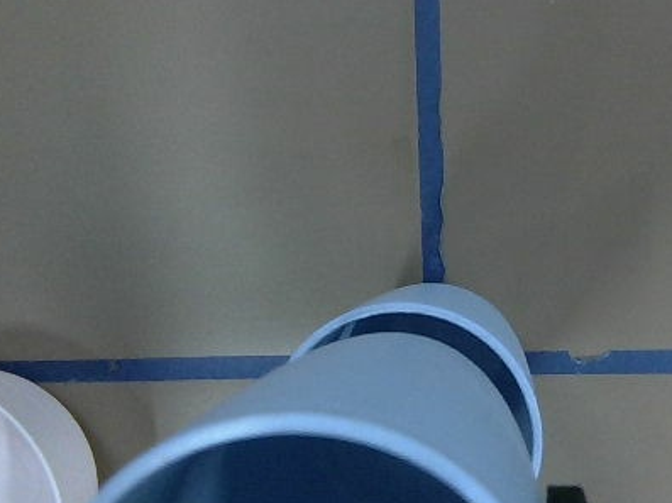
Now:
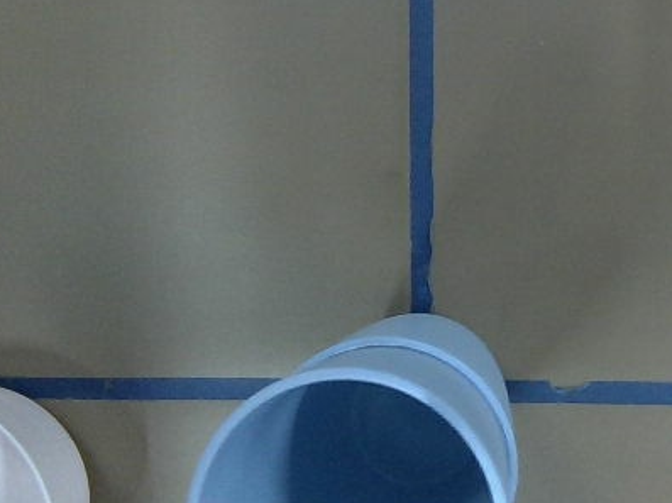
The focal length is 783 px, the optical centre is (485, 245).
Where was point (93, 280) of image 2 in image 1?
[96, 258]
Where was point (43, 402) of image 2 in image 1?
[46, 385]
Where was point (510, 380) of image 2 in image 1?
[528, 350]
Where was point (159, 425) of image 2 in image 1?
[168, 407]
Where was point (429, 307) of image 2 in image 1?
[441, 277]
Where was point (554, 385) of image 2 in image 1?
[573, 355]
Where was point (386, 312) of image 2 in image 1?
[398, 282]
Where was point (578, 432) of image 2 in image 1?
[599, 404]
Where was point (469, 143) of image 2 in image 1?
[480, 106]
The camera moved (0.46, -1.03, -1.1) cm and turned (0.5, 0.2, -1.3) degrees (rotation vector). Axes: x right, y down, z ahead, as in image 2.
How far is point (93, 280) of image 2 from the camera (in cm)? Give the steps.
Same point in image 1: (96, 258)
Lens distortion: small
Corrected for the turn = (96, 258) rotated by (-0.5, -0.2, 1.3) degrees = (92, 256)
Parallax in y = 256 − 280 = -24 px
Pixels from centre = 256 − 245 = 11 px
Depth = (focal length × move down − pixels from centre × move ahead) / parallax = (783 × (-1.03) − 11 × (-1.1)) / (-24) = (-806.49 − (-12.1)) / (-24) = -794.39 / (-24) = 33.1 cm
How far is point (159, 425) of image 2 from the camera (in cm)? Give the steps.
Same point in image 1: (168, 407)
Lens distortion: small
Corrected for the turn = (168, 407) rotated by (-0.5, -0.2, 1.3) degrees = (161, 407)
Parallax in y = 407 − 425 = -18 px
Pixels from centre = 407 − 245 = 162 px
Depth = (focal length × move down − pixels from centre × move ahead) / parallax = (783 × (-1.03) − 162 × (-1.1)) / (-18) = (-806.49 − (-178.2)) / (-18) = -628.29 / (-18) = 34.9 cm
